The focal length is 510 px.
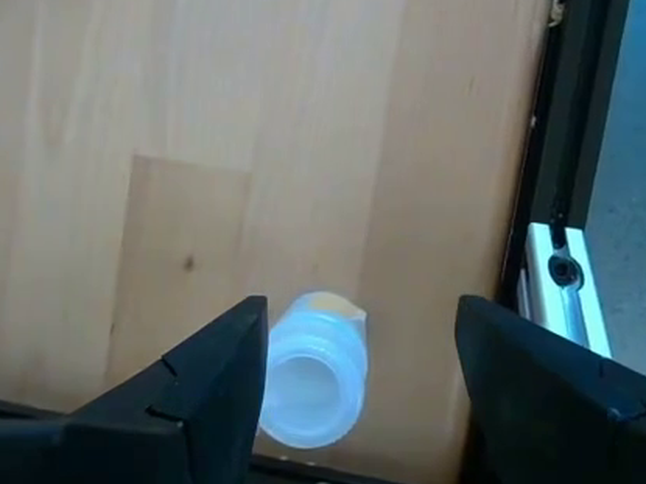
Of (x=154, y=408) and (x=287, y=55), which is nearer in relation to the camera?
(x=154, y=408)

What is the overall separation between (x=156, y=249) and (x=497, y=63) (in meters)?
0.15

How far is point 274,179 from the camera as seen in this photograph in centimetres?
19.1

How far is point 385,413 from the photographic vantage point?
0.19 meters

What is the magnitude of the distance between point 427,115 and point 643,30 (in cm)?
98.6

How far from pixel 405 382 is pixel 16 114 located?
7.30 inches

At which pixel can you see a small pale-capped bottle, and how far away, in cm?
(312, 382), 13.2 cm

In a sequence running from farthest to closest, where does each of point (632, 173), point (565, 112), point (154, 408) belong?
1. point (632, 173)
2. point (565, 112)
3. point (154, 408)

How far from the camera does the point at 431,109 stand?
0.18 m

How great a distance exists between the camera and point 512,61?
18.3 cm

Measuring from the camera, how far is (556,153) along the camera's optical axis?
0.18 metres

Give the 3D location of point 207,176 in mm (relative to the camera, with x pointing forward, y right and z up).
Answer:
(192, -44, 25)

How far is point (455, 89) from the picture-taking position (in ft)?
0.61

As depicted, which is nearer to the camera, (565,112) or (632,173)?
(565,112)

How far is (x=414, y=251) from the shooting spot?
0.621ft

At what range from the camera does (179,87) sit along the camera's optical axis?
0.19 metres

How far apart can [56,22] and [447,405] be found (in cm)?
21.1

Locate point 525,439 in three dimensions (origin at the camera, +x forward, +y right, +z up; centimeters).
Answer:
(7.6, 3.0, -2.9)
